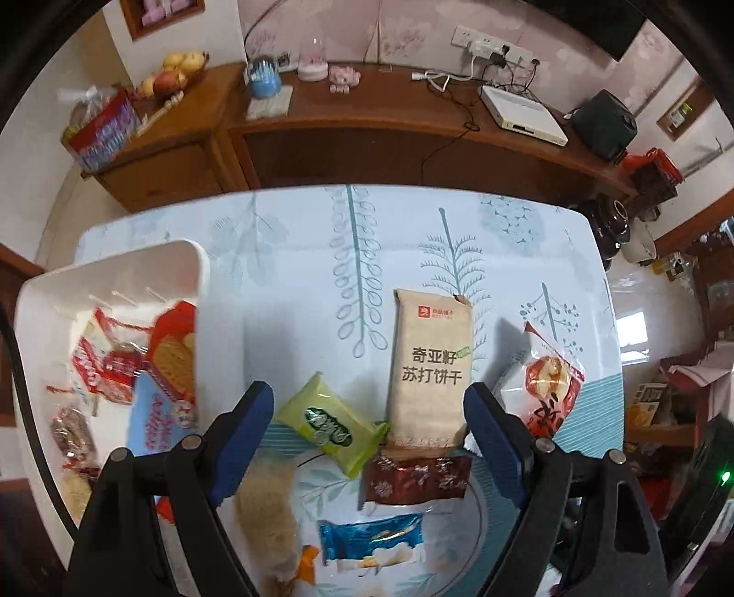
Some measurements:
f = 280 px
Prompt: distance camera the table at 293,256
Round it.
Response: Approx. 22 centimeters.

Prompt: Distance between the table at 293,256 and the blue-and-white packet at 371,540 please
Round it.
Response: Approx. 23 centimeters.

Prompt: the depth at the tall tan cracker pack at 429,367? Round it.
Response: Approx. 20 centimeters.

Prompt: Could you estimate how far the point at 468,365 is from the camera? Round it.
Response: Approx. 20 centimeters.

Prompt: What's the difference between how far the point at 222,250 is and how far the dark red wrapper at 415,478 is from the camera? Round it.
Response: Approx. 4 centimeters.

